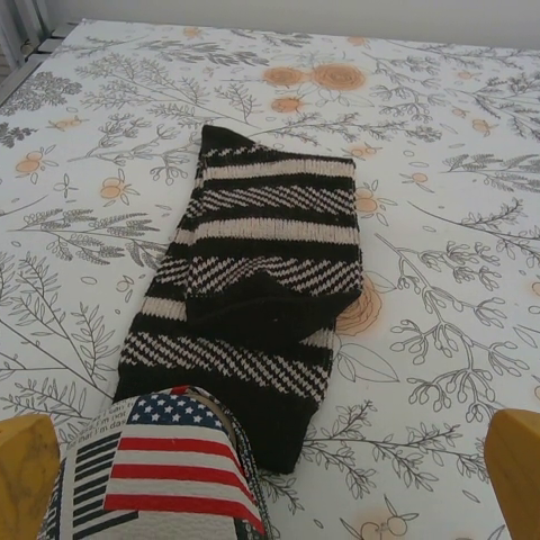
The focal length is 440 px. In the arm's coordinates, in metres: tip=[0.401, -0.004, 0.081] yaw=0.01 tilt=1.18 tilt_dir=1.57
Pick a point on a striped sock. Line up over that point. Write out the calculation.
Striped sock: pixel (266, 255)
Where the gripper would land: (265, 501)
Offset right in the image ~ 0.000 m
Offset up in the image ~ 0.103 m
Image right, in the arm's axes = (cos(yaw), sin(yaw)) = (cos(0.01), sin(0.01)) = (1.000, 0.010)
Image up, in the arm's axes = (-sin(yaw), cos(yaw)) = (-0.010, 1.000)
Move = offset right * image right + offset up * image up = 0.000 * (1.000, 0.010) + 0.103 * (-0.010, 1.000) = (-0.001, 0.103) m
Goal = tip + move = (0.401, -0.004) + (-0.001, 0.103) = (0.400, 0.099) m
Distance to move = sqrt((-0.001)**2 + 0.103**2) = 0.103 m
Already lined up (within 0.02 m)? 0.103 >= 0.02, so no
